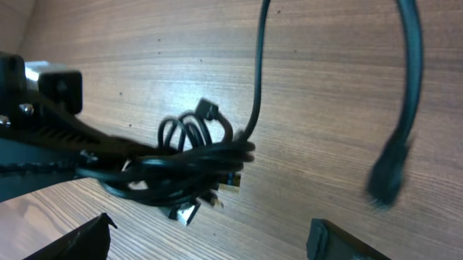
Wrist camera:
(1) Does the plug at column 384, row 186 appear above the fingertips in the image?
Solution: Yes.
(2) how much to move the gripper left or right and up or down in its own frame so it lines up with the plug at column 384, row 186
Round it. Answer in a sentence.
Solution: Move 0.19 m right and 0.09 m down.
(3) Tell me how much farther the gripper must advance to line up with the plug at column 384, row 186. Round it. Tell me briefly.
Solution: 0.15 m along the approach axis.
